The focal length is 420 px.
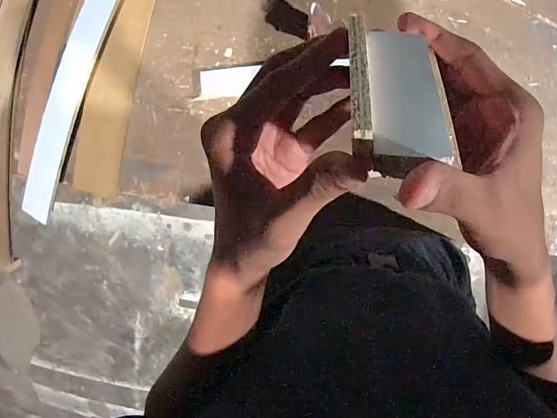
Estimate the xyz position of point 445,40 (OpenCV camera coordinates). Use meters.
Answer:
(0.093, -0.095, 0.209)

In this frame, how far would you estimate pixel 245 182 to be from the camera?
23.1 centimetres

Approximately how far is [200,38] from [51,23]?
27.0 centimetres

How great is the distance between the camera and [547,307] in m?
0.232

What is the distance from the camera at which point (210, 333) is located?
0.296 meters

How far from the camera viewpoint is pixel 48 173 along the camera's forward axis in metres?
0.622

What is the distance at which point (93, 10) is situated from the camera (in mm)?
575

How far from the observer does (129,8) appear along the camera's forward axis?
1.963 ft

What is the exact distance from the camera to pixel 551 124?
604mm

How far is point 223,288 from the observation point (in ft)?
0.856

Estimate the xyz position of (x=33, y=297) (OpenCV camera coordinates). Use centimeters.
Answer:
(-92.6, 33.2, 135.8)

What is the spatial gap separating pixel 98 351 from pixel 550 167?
5.114 feet

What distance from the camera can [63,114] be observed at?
1.984 feet

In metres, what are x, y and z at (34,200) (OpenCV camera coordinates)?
(-0.422, -0.013, 0.635)
